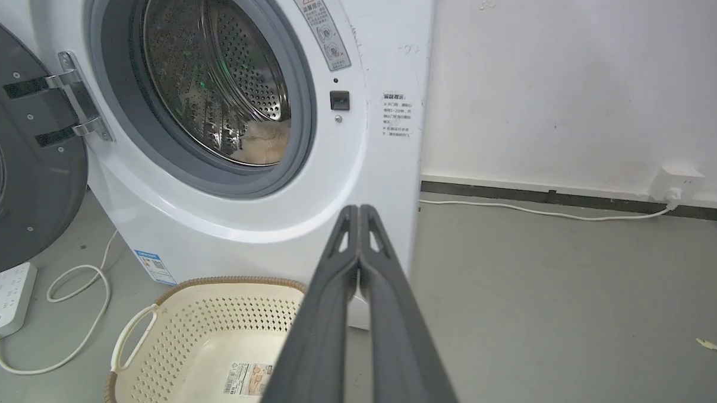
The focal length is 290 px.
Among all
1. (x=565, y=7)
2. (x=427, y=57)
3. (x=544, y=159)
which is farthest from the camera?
(x=544, y=159)

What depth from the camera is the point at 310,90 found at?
341 millimetres

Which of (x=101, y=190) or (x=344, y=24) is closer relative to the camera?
(x=344, y=24)

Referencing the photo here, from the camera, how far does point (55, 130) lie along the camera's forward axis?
39.9cm

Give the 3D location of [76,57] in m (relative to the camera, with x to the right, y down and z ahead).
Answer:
(-0.404, -0.206, 0.385)

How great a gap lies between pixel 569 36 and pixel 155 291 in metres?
1.160

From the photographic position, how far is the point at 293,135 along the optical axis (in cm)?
37.1

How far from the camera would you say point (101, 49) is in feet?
1.202

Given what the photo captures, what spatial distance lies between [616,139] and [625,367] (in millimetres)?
550

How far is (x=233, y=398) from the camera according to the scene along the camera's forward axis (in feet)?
1.683

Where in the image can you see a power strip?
(3, 303)

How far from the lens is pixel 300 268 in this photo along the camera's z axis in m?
0.510

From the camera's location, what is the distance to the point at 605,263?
72.3 centimetres

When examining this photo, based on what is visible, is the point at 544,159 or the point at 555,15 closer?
the point at 555,15

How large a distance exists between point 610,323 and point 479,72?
2.104 ft

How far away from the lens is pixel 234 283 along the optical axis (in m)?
0.542

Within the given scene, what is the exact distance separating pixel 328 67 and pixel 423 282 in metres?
0.559

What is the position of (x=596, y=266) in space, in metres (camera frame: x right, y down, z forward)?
(0.588, 0.160, 0.719)
